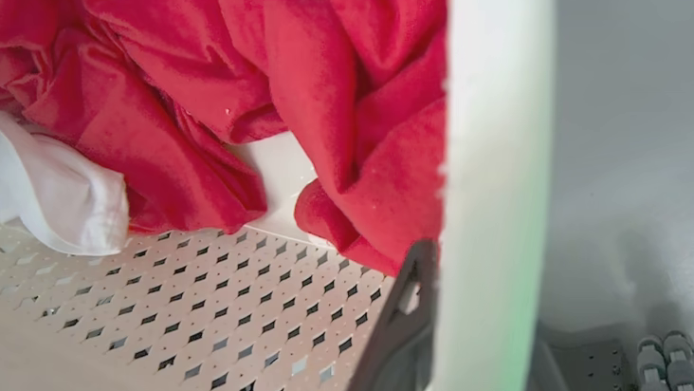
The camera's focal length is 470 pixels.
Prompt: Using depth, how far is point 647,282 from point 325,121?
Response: Around 33 cm

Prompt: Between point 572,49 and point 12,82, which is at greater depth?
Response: Point 572,49

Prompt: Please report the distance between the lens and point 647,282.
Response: Around 37 cm

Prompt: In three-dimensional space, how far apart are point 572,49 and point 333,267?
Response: Around 26 cm

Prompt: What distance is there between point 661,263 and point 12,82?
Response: Around 47 cm

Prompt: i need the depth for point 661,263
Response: Around 36 cm

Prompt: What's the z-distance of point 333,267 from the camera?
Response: Around 27 cm

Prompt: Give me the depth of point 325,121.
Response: Around 23 cm

